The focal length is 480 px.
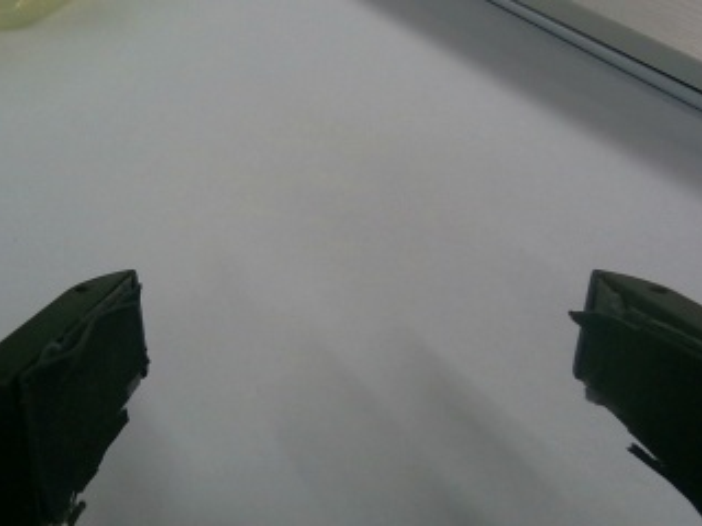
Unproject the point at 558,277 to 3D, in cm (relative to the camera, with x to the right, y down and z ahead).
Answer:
(6.4, 0.4, 15.4)

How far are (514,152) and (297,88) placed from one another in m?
0.088

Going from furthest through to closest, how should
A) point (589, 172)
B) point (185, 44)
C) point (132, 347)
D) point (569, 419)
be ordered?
point (185, 44), point (589, 172), point (569, 419), point (132, 347)

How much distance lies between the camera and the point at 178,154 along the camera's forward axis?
173 mm

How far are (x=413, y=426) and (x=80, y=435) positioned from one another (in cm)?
8.5

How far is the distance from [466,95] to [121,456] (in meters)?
0.175

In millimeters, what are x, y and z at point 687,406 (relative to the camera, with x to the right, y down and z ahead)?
(48, 21, 72)

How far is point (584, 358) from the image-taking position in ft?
0.298

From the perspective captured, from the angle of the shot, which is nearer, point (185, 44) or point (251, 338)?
point (251, 338)

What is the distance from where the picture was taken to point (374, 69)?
20.1 cm

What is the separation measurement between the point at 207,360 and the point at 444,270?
0.077 meters

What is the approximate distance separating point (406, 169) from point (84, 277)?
0.115m

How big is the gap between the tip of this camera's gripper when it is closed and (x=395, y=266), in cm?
4.3

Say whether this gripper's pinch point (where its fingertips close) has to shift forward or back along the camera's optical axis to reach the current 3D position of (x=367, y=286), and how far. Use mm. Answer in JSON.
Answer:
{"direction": "forward", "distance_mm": 36}

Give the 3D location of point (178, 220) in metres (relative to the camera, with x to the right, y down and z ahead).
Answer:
(-0.059, -0.015, 0.158)

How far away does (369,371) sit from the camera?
135 mm

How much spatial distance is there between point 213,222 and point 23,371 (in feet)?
0.343

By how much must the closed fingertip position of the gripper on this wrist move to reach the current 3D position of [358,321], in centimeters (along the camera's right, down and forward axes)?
(0.1, 1.1, 3.0)

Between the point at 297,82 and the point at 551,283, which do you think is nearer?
the point at 551,283

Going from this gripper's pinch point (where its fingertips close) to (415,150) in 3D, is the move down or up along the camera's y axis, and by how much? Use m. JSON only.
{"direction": "up", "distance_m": 0.048}

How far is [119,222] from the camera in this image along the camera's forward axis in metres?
0.157

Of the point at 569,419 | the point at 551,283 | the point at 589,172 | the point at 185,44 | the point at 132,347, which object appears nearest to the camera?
the point at 132,347

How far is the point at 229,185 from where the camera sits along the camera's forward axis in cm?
16.7

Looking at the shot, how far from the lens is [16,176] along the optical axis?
16.5cm

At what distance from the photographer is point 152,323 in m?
0.139

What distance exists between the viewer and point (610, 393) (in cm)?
8.5
